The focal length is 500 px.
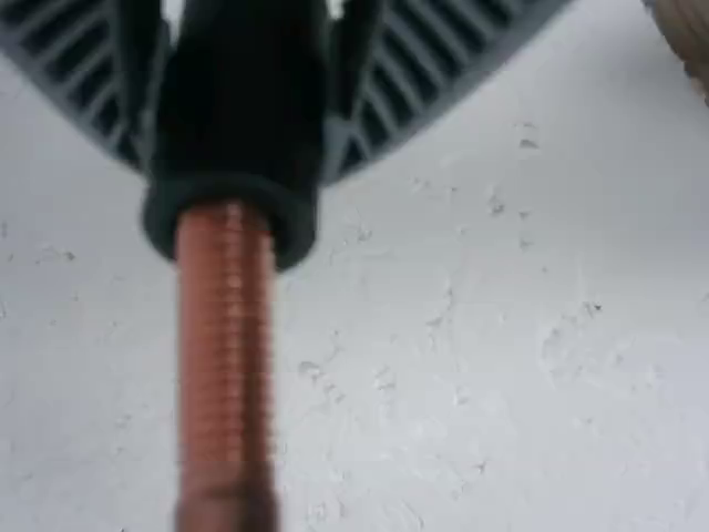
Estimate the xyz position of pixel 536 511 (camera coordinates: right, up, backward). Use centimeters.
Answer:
(7.7, -10.3, -20.5)

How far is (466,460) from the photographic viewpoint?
0.217 metres

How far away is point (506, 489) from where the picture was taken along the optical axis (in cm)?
21.0

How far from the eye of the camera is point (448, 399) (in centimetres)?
23.2

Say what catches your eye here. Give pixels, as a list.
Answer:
- black sleeve [242, 122]

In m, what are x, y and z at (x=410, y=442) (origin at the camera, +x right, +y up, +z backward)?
(0.028, -0.081, -0.223)

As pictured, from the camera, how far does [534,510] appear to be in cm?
20.5

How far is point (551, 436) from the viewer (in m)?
0.220

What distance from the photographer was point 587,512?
20.3 centimetres

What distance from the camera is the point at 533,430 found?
0.221 metres

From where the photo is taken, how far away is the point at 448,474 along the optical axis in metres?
0.215
